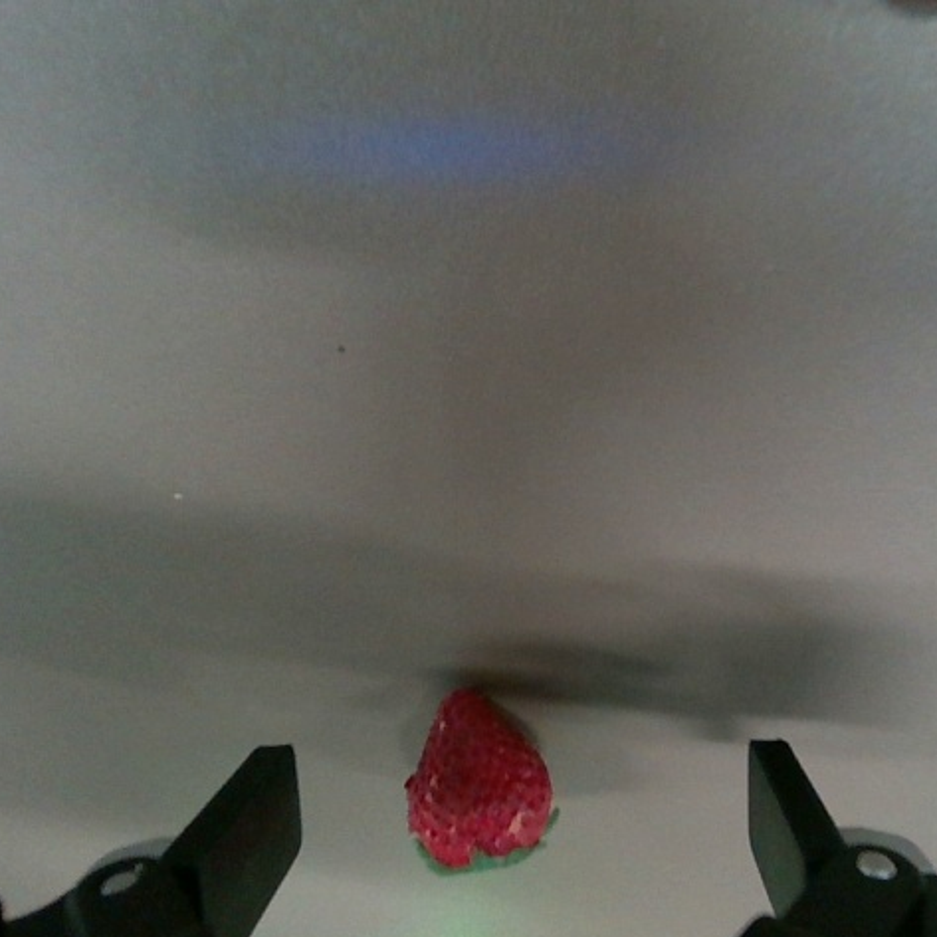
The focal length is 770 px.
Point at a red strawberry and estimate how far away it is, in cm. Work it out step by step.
Position in the image: (480, 791)
Opposite edges: (426, 743), (530, 847)
Size in the image = sqrt((530 - 426)^2 + (847 - 743)^2) = 147 px
True size: about 3.2 cm
Depth = focal length * true size / size in the image = 770 * 3.2 / 147 = 16.8 cm
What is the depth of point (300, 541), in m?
0.152
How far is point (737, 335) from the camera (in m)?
0.119
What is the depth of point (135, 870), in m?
0.106
